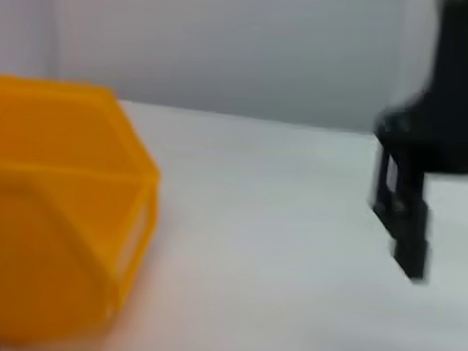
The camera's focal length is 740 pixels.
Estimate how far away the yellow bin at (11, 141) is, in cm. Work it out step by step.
Real size ~ 17.1 cm
Opposite edges: (48, 82), (48, 340)
Size in pixels = 340 - 82 = 258 px
Depth = focal length * real size / size in pixels = 740 * 17.1 / 258 = 49.0 cm
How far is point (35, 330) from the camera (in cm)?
43.1
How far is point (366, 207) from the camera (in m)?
0.645
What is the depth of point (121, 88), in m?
0.884
